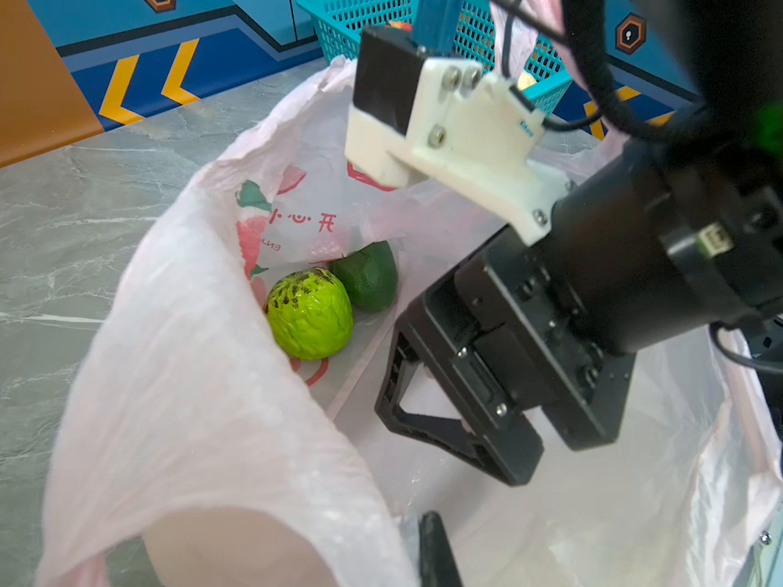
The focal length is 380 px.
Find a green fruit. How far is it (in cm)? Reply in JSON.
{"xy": [307, 305], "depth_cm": 29.3}
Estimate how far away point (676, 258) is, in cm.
9.8
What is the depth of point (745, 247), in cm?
9.1
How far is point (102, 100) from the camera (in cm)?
50.1
